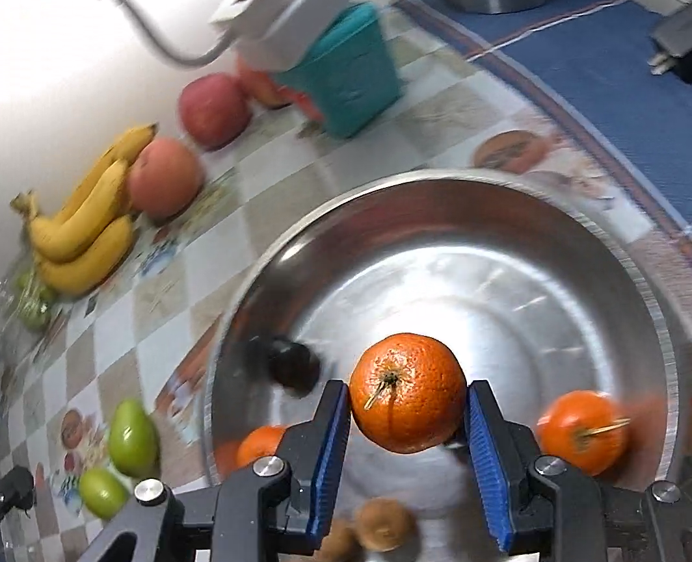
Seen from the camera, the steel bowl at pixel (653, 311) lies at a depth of 12.6 centimeters.
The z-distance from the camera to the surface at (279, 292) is 22.8 centimeters.
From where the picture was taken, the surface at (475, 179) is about 18.9 centimeters away.
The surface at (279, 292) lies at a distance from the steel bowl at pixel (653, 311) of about 19.1 centimeters.
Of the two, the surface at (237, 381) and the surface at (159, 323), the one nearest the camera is the surface at (237, 381).
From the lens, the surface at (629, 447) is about 12.4 centimeters away.
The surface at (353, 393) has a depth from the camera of 11.4 centimeters.
